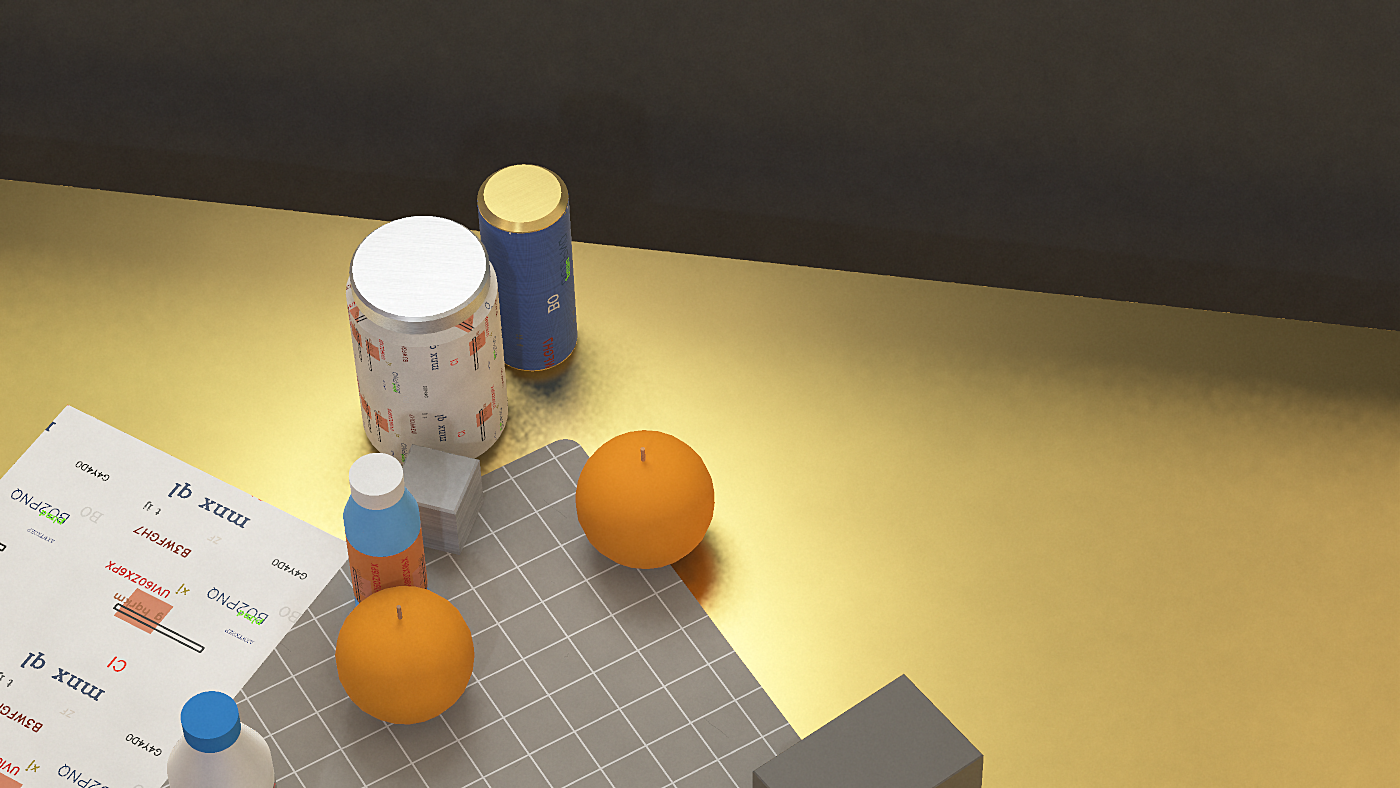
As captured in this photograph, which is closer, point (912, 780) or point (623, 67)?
point (912, 780)

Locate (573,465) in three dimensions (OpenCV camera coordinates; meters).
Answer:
(-0.075, 0.042, 2.359)

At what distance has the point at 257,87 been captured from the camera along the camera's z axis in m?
2.559

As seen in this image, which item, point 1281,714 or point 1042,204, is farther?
point 1042,204

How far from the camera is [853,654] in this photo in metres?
2.270

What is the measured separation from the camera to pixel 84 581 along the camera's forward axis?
231.1 cm

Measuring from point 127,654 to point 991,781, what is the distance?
0.496m

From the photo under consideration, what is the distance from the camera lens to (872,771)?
2.172 m

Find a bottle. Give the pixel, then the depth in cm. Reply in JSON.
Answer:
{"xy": [382, 528], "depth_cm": 221.7}

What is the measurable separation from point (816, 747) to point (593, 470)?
0.215 meters

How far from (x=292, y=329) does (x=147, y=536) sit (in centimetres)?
17.4

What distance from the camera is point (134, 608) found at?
229.9 cm

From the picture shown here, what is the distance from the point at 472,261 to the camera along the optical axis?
2.278 m

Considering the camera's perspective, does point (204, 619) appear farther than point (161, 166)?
No

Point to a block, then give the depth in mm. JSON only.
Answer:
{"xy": [444, 495], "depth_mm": 2294}

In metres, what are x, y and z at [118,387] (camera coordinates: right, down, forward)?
(-0.349, -0.004, 2.403)

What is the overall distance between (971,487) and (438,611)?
338 millimetres

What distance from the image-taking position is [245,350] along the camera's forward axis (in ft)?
7.939

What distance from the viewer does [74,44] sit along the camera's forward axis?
2.555 meters
